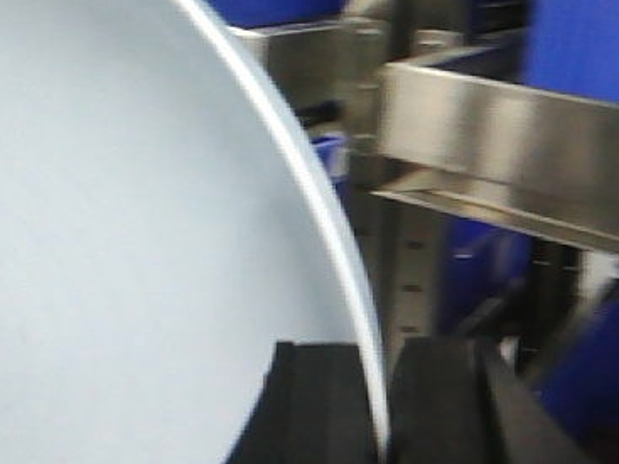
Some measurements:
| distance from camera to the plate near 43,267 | 0.15 metres |
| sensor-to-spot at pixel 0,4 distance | 0.13 metres |
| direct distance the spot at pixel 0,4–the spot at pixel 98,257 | 0.04 metres |
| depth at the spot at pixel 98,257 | 0.15 metres |
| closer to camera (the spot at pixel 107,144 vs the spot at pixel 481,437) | the spot at pixel 481,437 |
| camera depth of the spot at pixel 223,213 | 0.14 metres |
